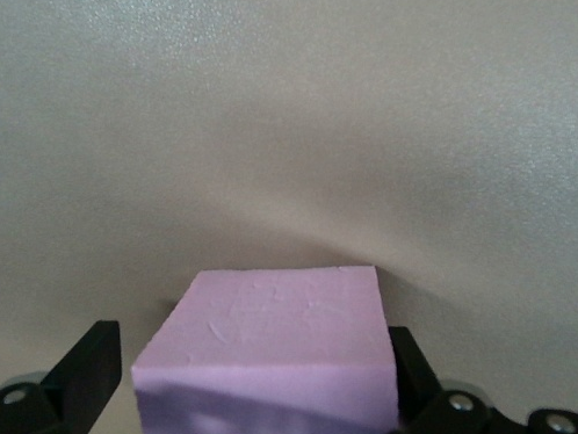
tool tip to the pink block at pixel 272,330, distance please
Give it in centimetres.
Approximately 5.2 cm.
